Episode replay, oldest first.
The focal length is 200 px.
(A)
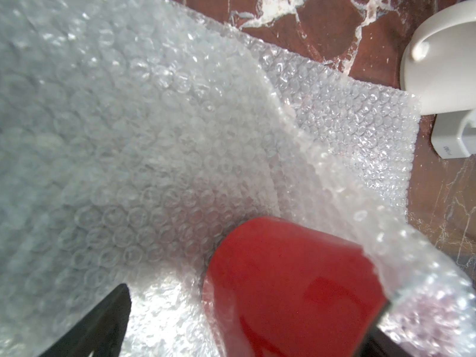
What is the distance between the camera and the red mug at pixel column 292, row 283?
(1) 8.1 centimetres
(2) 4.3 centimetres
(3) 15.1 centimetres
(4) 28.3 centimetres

1

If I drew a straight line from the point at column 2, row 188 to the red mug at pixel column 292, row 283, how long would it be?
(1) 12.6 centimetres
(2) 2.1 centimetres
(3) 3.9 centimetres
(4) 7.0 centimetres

1

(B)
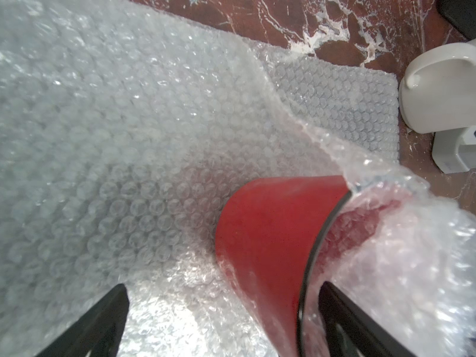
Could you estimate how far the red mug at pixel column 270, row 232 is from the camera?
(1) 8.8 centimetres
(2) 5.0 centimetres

1

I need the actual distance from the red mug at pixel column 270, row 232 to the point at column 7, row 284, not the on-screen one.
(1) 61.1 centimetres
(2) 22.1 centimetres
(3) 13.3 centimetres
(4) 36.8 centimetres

3

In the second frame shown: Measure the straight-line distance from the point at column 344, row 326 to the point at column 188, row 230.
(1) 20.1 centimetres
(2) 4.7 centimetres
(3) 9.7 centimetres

3

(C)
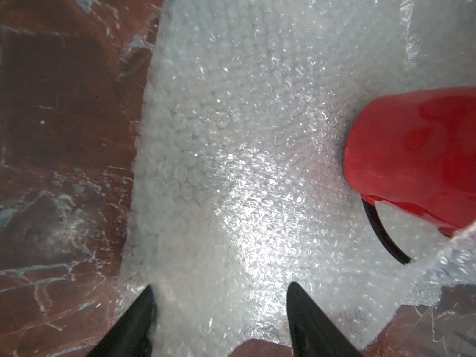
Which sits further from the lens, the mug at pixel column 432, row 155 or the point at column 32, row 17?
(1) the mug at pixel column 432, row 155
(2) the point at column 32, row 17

1

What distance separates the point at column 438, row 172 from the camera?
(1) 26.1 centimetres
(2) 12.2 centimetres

2

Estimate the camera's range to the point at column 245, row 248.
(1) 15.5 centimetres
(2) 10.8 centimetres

1

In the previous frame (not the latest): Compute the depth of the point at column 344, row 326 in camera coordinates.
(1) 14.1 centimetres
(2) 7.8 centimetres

2

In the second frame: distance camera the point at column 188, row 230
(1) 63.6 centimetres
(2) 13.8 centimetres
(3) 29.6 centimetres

2

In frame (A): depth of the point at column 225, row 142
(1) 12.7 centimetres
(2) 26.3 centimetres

1

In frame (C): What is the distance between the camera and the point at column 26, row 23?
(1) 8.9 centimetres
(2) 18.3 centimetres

1

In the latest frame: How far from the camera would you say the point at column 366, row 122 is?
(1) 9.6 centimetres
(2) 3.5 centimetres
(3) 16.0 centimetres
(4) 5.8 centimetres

3

